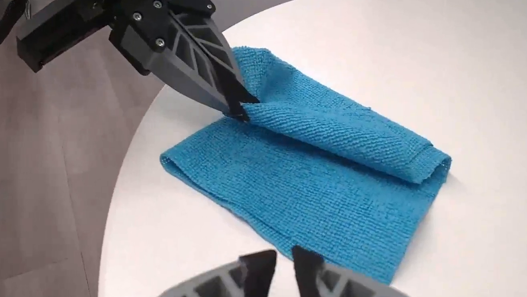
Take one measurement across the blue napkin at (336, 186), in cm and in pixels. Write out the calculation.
Real span ≈ 14.4 cm
Endpoints: (218, 120), (414, 230)
Apparent span = √((414 - 218)² + (230 - 120)²) = 225 px
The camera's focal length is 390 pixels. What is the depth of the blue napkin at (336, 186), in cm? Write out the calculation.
Depth = focal length × real span / apparent span = 390 × 14.4 / 225 = 25.0 cm
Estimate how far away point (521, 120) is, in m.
0.31
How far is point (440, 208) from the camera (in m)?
0.23
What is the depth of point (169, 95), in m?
0.30
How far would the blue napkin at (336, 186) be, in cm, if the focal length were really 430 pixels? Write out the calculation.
Depth = focal length × real span / apparent span = 430 × 14.4 / 225 = 27.5 cm
